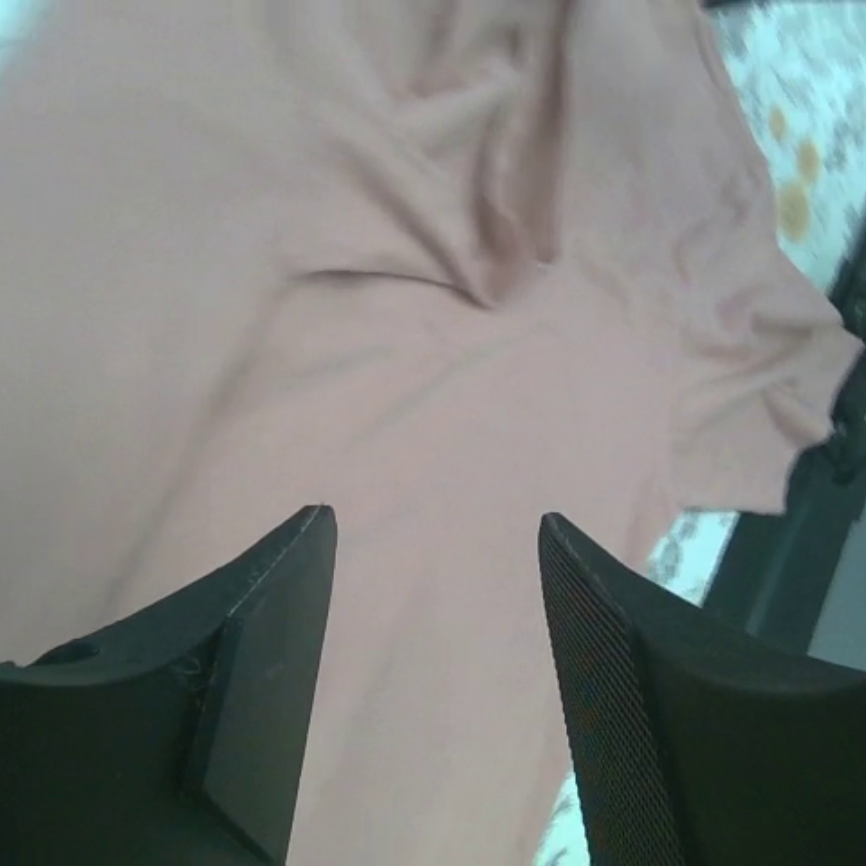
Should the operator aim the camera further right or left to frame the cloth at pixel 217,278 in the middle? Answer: Left.
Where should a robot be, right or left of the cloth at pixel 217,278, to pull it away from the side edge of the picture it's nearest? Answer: Right.
